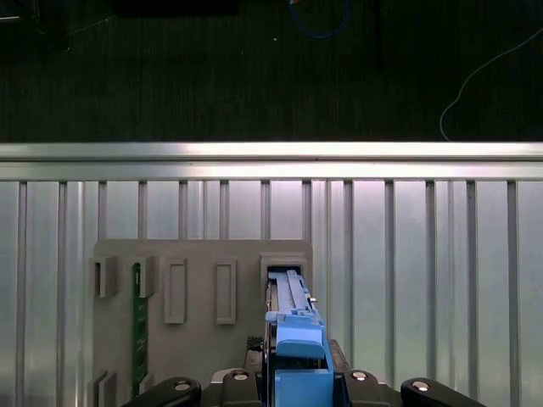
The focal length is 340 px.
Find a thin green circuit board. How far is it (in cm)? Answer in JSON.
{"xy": [138, 303], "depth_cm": 29.6}
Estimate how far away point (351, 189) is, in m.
0.33
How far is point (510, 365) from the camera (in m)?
0.32
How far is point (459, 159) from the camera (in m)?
0.32
